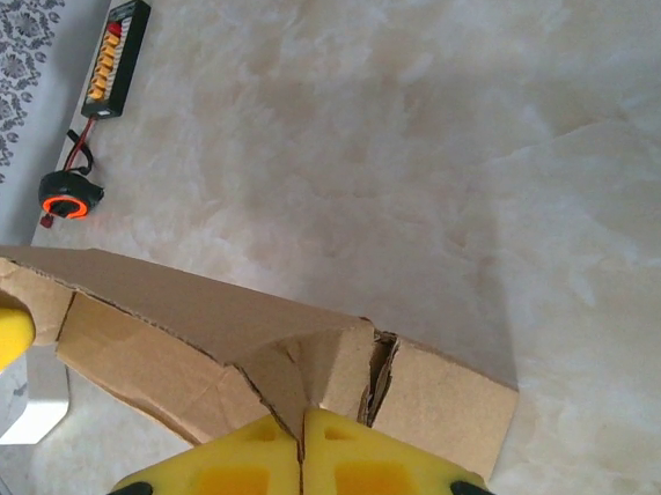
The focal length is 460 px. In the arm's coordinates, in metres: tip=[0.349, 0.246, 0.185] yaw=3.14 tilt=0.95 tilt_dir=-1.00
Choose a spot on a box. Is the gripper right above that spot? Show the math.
Box: pixel (325, 359)
Where the gripper would land: (500, 416)
Error right in the picture ~ -0.001 m
Error up in the picture ~ 0.016 m
Picture right, in the arm's axes = (cos(yaw), sin(yaw)) = (cos(3.14), sin(3.14)) = (-1.000, 0.002)
Picture up, in the arm's axes = (-sin(yaw), cos(yaw)) = (-0.002, -1.000)
Move = error right * picture right + error up * picture up = -0.001 * (-1.000, 0.002) + 0.016 * (-0.002, -1.000) = (0.001, -0.016) m
Target = tip + move = (0.349, 0.246) + (0.001, -0.016) = (0.350, 0.230) m
Distance to move = sqrt(0.001**2 + (-0.016)**2) = 0.016 m
Lined up (within 0.02 m)? 0.016 < 0.02, so yes
